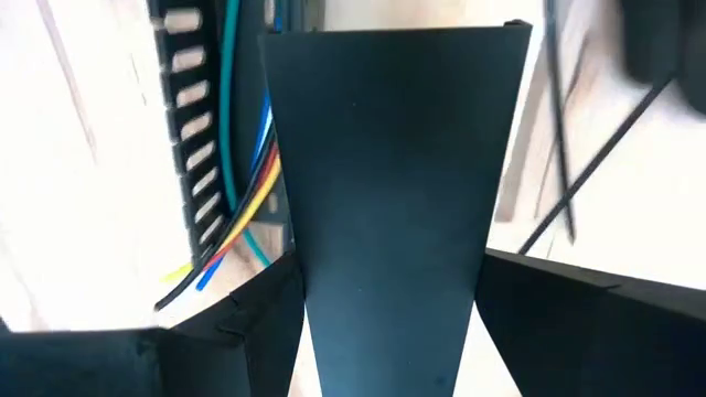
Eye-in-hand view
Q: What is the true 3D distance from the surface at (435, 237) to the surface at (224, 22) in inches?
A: 5.2 inches
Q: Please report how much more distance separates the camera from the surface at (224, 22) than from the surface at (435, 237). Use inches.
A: 2.6 inches
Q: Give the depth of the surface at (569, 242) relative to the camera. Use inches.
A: 7.6 inches
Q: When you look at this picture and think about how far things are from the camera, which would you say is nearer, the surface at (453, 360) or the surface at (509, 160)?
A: the surface at (453, 360)
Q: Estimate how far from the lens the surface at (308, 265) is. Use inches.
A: 3.8 inches
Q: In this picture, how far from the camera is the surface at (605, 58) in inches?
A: 5.8 inches
